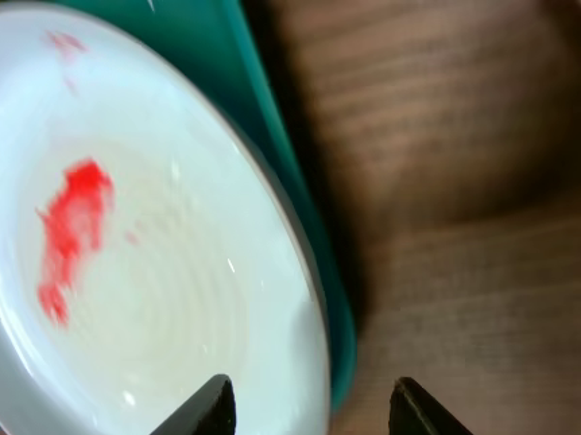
Give me the side offset to the light-blue plate seen at (153, 270), measured from the fingertips. In centimetres, please.
Answer: 5.3 centimeters to the left
Teleop check — nudging the hand 4 centimeters forward, would it still be short of the light-blue plate seen at (153, 270)?
Answer: yes
